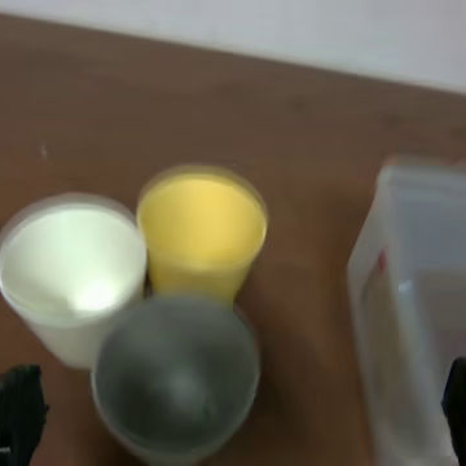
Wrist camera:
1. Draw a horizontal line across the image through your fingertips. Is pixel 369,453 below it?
Yes
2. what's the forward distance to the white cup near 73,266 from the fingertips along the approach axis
Around 162 mm
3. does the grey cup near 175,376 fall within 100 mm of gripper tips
No
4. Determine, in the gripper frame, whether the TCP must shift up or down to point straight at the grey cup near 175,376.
Down
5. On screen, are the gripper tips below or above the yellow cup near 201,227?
Below
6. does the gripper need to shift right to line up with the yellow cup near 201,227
No
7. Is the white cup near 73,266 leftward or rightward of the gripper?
Left
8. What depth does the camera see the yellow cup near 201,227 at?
Around 302 mm
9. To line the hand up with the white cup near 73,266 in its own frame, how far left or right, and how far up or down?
Left: 105 mm, down: 66 mm
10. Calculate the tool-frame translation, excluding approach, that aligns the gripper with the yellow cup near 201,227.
Left: 25 mm, down: 57 mm
